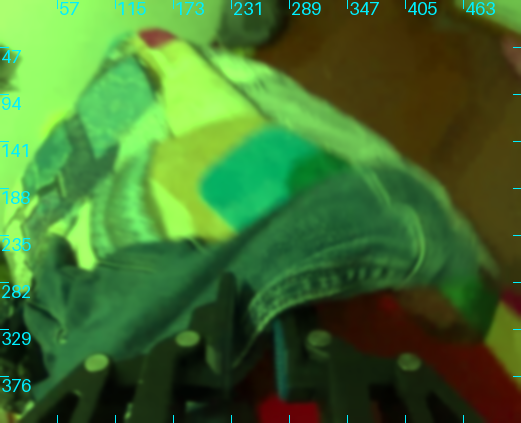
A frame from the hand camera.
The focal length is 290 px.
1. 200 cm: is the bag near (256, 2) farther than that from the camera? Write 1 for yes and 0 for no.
0
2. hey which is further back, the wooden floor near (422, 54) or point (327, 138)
wooden floor near (422, 54)
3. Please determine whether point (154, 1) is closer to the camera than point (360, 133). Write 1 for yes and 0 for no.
0
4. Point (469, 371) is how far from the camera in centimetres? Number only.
9.1
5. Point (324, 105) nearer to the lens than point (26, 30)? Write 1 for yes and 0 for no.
1
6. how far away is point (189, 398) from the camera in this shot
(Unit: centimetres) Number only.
6.6
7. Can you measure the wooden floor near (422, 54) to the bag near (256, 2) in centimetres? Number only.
72.5
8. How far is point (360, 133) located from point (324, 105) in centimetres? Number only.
9.1
